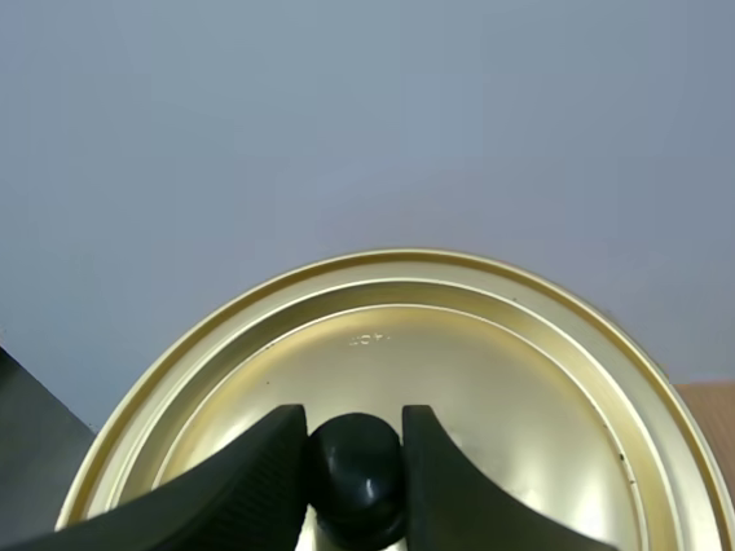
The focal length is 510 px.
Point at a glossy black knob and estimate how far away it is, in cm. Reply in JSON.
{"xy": [355, 476], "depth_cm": 10.6}
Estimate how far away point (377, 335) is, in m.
0.172
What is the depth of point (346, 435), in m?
0.113
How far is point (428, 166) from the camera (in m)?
0.251
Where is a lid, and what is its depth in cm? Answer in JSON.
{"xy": [548, 397], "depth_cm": 15.0}
